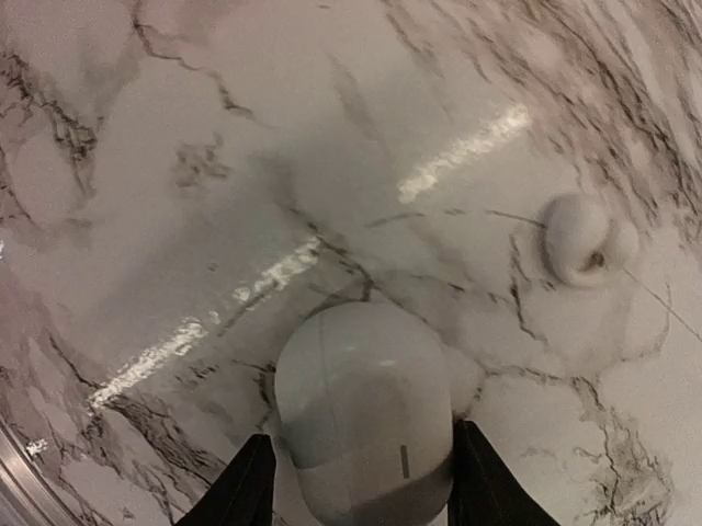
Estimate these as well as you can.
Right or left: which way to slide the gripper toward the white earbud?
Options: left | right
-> right
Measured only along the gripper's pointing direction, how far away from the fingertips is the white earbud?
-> 0.8 cm
